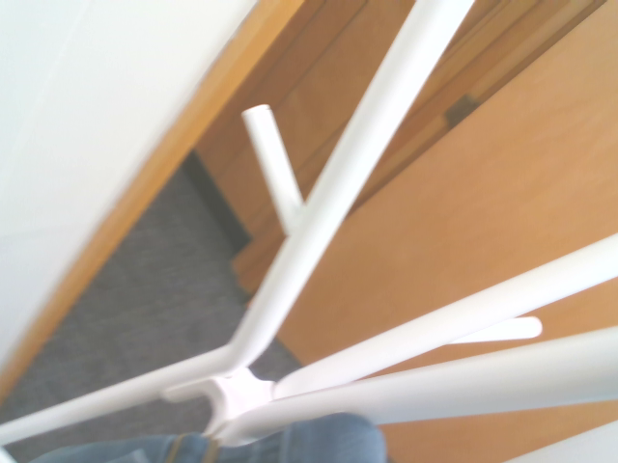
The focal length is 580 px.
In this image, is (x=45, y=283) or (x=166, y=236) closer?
(x=45, y=283)

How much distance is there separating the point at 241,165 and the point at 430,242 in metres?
0.776

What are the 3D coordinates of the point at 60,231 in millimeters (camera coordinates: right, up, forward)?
(-339, -6, 802)

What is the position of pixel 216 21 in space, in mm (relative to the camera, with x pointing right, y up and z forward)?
(-101, 223, 638)

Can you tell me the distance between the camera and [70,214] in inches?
30.97

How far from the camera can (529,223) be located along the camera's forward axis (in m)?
1.515

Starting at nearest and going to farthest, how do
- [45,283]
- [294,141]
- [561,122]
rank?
[45,283] < [561,122] < [294,141]

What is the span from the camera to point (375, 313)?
1.890 meters

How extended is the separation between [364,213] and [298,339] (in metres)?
0.582

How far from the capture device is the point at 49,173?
0.677 meters

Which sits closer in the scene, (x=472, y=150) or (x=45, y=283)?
(x=45, y=283)

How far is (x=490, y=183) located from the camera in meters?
1.550

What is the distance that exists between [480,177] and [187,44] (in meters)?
1.093

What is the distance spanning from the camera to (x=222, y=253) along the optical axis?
6.836 ft

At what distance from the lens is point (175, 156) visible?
0.780 metres

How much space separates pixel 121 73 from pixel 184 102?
12.7 cm

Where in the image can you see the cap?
(289, 444)

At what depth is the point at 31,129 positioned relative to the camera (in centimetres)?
59.6
